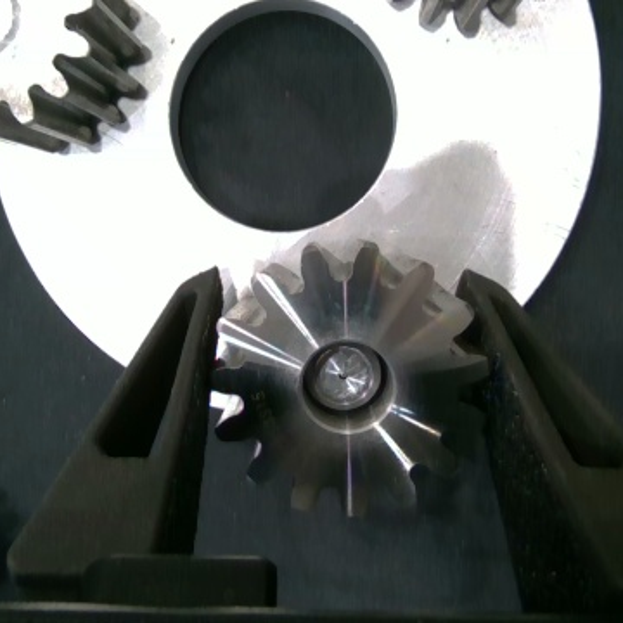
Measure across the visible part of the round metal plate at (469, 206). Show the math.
Physical size ~ 13.2 cm
Opposite edges: (4, 203), (597, 108)
Size in pixels = sqrt((597 - 4)**2 + (203 - 108)**2) = 601 px
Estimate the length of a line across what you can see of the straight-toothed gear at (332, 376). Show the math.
Physical size ~ 4.6 cm
Opposite edges: (221, 365), (467, 390)
Size in pixels = sqrt((467 - 221)**2 + (390 - 365)**2) = 247 px
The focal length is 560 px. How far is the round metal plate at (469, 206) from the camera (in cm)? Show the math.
Depth = focal length * physical size / size in pixels = 560 * 13.2 / 601 = 12.3 cm
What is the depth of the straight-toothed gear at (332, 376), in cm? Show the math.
Depth = focal length * physical size / size in pixels = 560 * 4.6 / 247 = 10.4 cm
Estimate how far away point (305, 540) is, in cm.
14.0
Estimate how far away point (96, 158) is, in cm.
12.5
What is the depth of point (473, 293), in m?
0.11
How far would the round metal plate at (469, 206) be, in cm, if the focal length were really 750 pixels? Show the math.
Depth = focal length * physical size / size in pixels = 750 * 13.2 / 601 = 16.5 cm
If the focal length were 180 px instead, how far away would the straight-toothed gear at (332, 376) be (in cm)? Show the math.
Depth = focal length * physical size / size in pixels = 180 * 4.6 / 247 = 3.4 cm
